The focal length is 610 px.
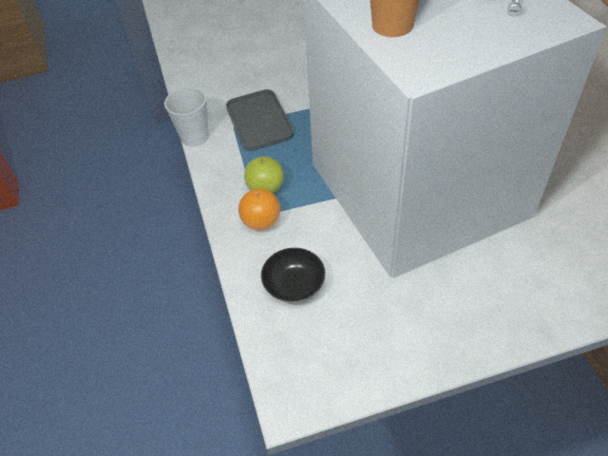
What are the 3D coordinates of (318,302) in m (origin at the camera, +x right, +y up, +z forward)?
(0.021, -0.108, 0.890)

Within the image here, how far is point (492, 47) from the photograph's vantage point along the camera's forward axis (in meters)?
0.686

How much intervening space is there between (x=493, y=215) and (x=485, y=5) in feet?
0.990

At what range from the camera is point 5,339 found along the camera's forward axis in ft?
6.187

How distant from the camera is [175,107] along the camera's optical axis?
1086mm

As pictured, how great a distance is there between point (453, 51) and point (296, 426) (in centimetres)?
49.0

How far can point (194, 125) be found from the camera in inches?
41.74

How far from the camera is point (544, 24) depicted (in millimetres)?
708

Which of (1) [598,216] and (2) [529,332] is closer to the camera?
(2) [529,332]

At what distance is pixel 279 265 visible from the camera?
0.921m

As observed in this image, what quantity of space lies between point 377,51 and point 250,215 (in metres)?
0.341

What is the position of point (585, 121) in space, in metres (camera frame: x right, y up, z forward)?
(0.493, 0.187, 1.090)

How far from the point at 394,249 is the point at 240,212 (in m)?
0.247

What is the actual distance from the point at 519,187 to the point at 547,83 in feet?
0.617

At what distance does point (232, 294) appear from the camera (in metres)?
0.906

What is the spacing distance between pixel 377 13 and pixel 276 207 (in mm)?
352

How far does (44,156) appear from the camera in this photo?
2.392 meters

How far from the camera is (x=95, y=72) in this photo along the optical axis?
2709mm

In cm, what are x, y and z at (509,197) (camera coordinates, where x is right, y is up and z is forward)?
(29.3, 4.4, 88.3)
